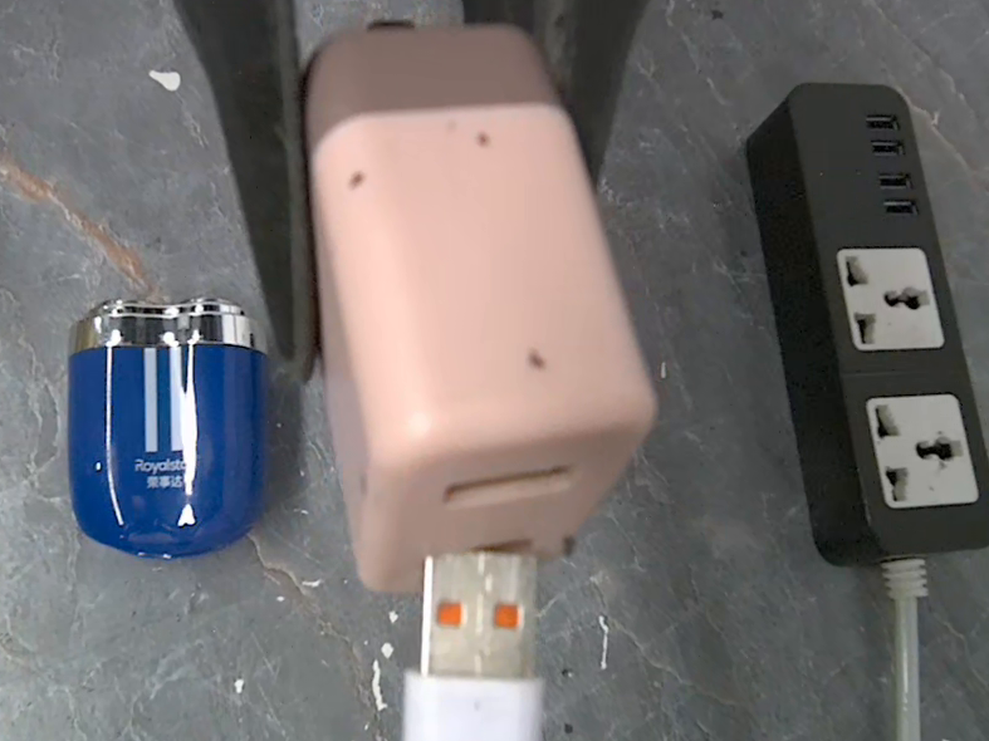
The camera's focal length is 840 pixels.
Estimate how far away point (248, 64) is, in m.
0.080
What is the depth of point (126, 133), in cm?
28.8
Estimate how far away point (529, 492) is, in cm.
7.8
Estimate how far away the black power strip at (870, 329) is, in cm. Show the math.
Physical size ≈ 15.7 cm
Edges: (825, 84), (912, 555)
Size in pixels = √((912 - 825)² + (555 - 84)²) = 479 px
Depth = focal length × physical size / size in pixels = 840 × 15.7 / 479 = 27.5 cm
